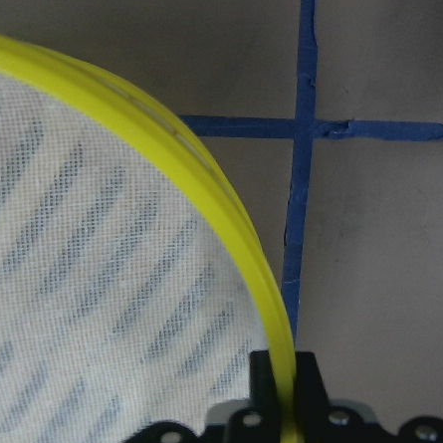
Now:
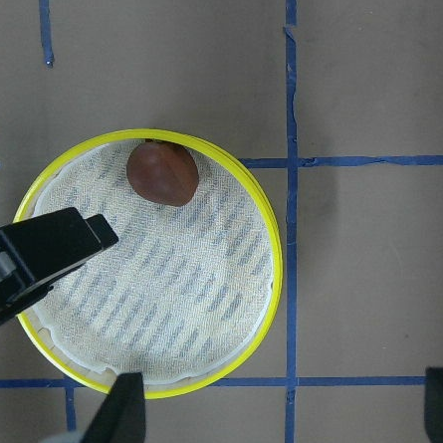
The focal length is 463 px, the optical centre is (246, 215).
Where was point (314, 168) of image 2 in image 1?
[345, 142]
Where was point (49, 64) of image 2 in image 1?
out of view
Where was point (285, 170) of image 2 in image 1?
[288, 143]
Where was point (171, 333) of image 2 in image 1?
out of view
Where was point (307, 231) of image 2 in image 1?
[321, 260]
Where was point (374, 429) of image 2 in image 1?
out of view
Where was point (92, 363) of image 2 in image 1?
out of view
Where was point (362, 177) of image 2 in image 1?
[431, 163]
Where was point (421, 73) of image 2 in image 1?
out of view
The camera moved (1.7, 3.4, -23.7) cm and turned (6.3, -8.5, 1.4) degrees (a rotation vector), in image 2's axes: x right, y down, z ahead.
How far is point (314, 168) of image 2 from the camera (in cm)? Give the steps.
In image 1: (345, 142)
Lens distortion: small
Without the rotation = (345, 142) rotated by (-6.3, 8.5, -1.4) degrees = (417, 188)
Shift in x = 417 − 314 = 103 px
Pixels from centre = 417 − 246 = 171 px
Depth = (focal length × move right − pixels from centre × move ahead) / shift = (463 × 1.7 − 171 × (-23.7)) / 103 = (787.1 − (-4052.7)) / 103 = 4839.8 / 103 = 47.0 cm
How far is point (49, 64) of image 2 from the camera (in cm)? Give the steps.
In image 1: out of view, so can't triangulate
Depth by eye ≈ 45.5 cm
